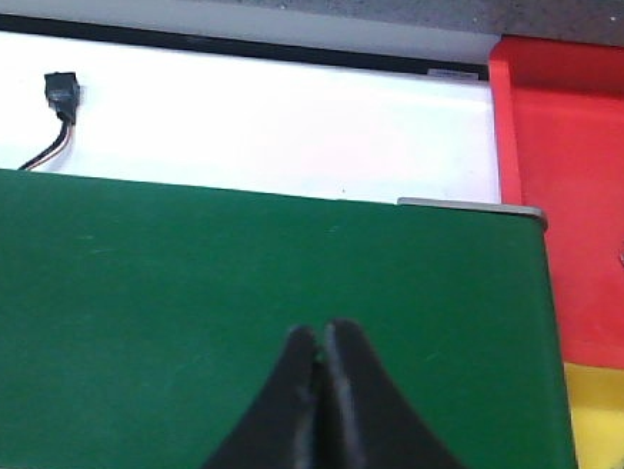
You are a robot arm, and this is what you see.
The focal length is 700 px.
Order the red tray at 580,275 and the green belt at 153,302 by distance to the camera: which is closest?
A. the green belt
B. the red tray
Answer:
A.
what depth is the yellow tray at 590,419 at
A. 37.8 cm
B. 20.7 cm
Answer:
A.
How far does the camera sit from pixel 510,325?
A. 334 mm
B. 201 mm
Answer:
A.
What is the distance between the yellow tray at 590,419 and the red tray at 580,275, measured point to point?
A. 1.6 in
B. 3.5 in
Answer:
B.
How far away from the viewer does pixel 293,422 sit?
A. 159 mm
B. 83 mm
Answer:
B.
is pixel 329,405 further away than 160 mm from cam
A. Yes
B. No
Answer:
B.
